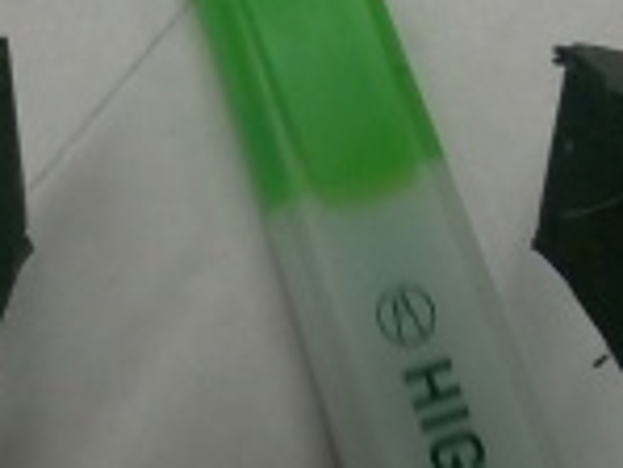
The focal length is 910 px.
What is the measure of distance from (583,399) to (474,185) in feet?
0.104

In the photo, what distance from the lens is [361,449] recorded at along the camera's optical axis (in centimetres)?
10.9

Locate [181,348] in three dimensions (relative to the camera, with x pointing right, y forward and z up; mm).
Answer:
(-17, 118, -15)

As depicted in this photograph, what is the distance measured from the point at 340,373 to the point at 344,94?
0.112 ft

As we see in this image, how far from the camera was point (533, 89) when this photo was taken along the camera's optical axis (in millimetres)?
133

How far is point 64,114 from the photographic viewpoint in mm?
122

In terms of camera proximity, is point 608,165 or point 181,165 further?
point 181,165

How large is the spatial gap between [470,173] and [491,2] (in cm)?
2.7

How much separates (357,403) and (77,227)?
43 mm

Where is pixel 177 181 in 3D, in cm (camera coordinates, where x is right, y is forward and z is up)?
(-1.8, 12.3, 0.7)

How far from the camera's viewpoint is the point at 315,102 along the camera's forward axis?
112 mm

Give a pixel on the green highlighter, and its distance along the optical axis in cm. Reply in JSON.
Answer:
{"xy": [395, 298], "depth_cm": 10.9}

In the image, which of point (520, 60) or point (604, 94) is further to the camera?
point (520, 60)

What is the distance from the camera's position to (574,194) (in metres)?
0.108

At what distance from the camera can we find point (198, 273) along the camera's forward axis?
121 mm

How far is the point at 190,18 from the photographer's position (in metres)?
0.127

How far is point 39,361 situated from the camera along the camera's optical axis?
0.115 metres

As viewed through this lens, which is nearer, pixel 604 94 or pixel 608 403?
pixel 604 94
